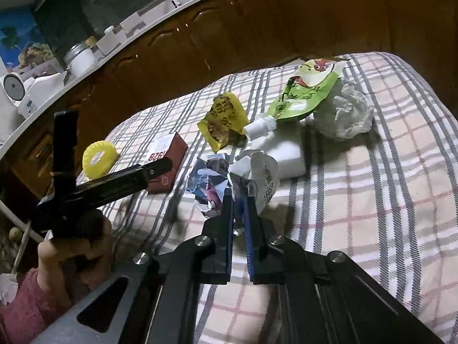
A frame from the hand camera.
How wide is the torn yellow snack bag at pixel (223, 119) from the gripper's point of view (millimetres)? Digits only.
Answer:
65
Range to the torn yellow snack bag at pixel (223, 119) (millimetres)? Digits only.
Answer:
244
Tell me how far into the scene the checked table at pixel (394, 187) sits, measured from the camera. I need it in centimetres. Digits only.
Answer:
12.5
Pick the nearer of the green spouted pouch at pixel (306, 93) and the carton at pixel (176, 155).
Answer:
green spouted pouch
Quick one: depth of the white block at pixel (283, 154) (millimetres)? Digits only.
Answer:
172
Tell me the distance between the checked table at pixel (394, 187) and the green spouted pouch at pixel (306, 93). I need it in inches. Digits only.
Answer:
4.6
